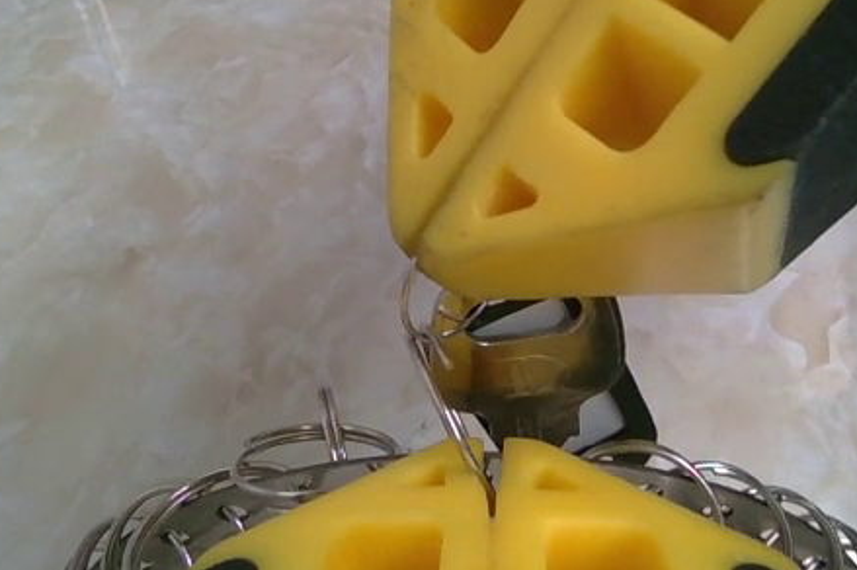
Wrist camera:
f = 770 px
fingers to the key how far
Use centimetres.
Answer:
1.5
